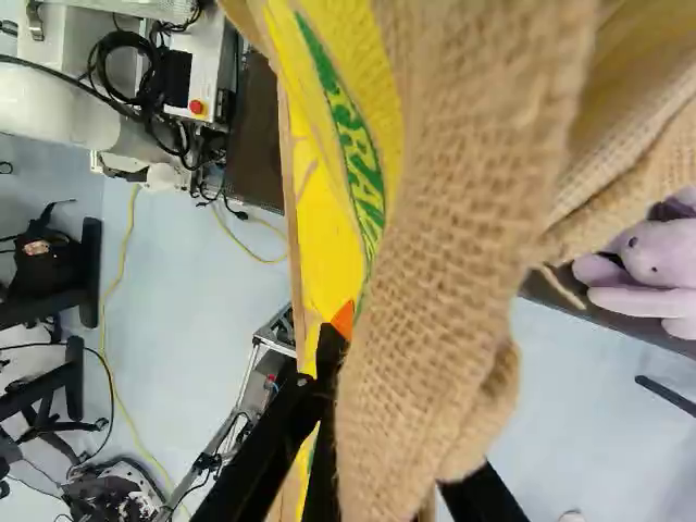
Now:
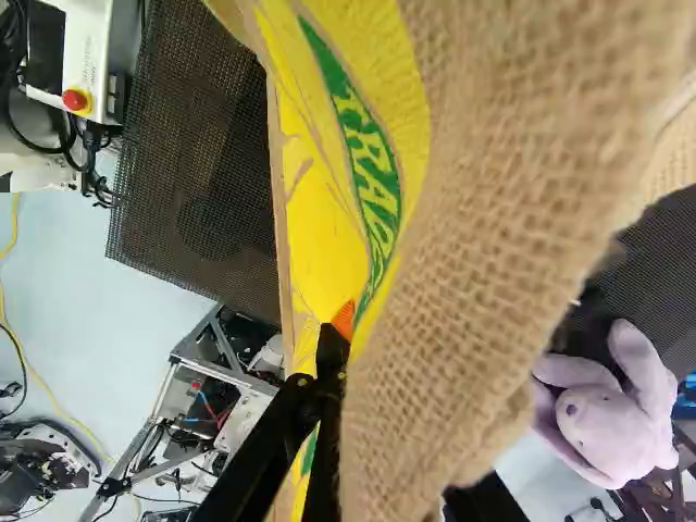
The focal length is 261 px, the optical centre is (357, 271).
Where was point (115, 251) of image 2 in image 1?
[226, 189]
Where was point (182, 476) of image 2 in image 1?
hidden
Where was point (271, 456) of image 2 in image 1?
on the gripper
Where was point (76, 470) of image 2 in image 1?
[149, 513]
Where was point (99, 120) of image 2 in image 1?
[211, 121]
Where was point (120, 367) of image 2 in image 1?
[196, 389]
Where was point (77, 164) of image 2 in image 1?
[189, 166]
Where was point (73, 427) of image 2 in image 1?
[149, 466]
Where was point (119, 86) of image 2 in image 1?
[224, 98]
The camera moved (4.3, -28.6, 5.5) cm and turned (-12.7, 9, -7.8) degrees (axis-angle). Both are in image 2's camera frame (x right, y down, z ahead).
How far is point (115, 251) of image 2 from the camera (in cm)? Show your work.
In image 1: (226, 189)
Lens distortion: small
With the camera's turn undone = (226, 189) rotated by (12.7, -9, 7.8) degrees = (170, 81)
Disparity in y = 81 - 251 = -170 px
Pixels from centre = 81 - 271 = -190 px
Depth = (focal length × move down - pixels from centre × move ahead) / disparity = (261 × (-28.6) - (-190) × 5.5) / (-170) = (-7464.6 - (-1045)) / (-170) = -6419.6 / (-170) = 37.8 cm
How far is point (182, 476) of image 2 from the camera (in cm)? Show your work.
In image 1: hidden, so can't triangulate
Estimated depth ≈ 78.2 cm
